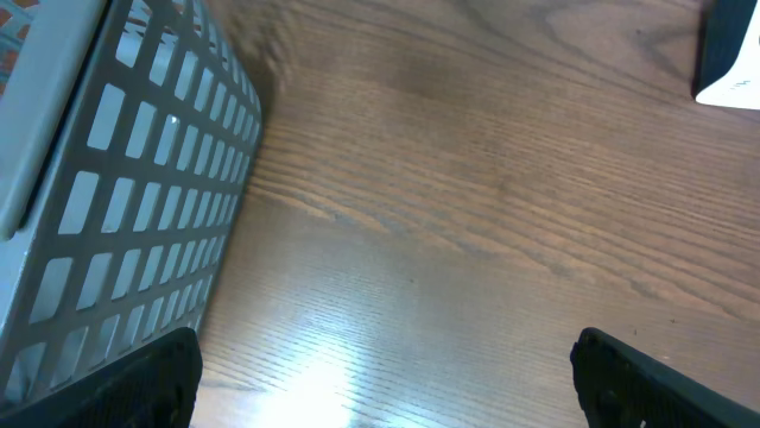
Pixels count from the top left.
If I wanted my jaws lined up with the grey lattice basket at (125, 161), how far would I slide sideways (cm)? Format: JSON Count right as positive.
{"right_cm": -11.8}
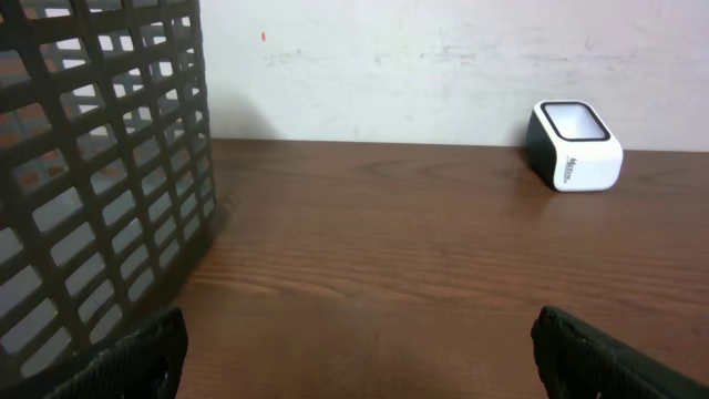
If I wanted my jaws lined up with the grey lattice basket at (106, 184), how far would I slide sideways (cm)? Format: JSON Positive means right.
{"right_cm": -15.4}
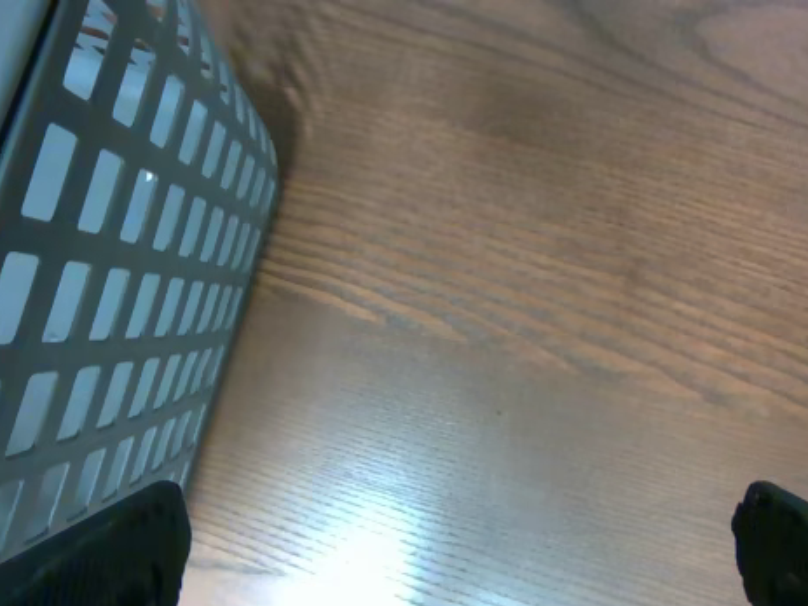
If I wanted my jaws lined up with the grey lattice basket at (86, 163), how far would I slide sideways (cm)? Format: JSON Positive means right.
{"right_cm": -11.1}
